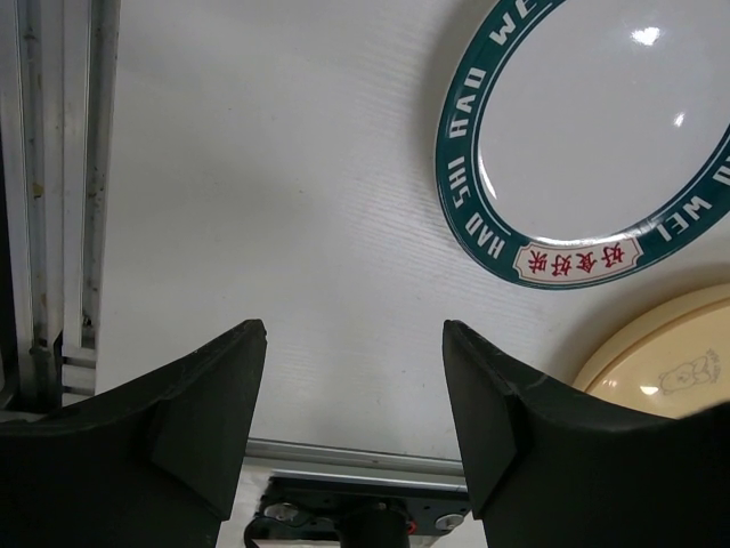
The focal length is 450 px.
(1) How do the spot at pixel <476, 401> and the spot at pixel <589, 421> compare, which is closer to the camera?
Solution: The spot at pixel <589, 421>.
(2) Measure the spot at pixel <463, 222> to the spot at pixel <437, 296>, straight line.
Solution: ~6.3 centimetres.
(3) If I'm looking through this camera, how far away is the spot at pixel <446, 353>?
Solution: ~14.4 centimetres.
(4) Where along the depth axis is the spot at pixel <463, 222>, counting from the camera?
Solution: ~22.6 centimetres.
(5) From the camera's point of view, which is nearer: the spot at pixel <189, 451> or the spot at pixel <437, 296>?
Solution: The spot at pixel <189, 451>.
